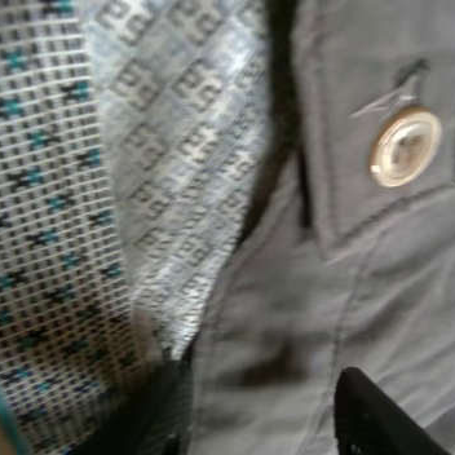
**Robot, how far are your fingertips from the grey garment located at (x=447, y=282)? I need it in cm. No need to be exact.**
~7 cm

